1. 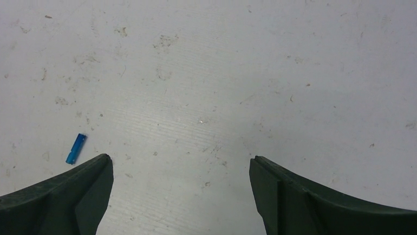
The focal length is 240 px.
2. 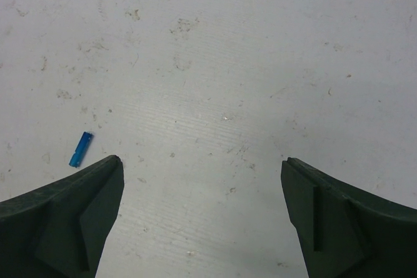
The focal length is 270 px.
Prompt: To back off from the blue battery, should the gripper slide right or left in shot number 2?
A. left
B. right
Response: B

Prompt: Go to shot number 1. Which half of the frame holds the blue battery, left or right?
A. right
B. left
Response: B

